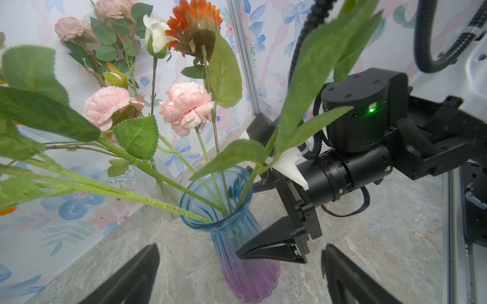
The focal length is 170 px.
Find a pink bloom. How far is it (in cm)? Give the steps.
Position in the image: (186, 111)
Opposite edges: (166, 122), (206, 91)
Apparent span = √((206 − 166)² + (122 − 91)²) = 51 px
Actual span ≈ 6.8 cm
Depth = focal length × actual span ÷ apparent span = 170 × 6.8 ÷ 51 = 22.7 cm
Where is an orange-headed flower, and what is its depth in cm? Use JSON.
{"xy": [196, 20], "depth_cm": 24.5}
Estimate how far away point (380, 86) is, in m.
0.148
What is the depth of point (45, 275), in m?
0.474
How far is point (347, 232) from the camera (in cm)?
35.0
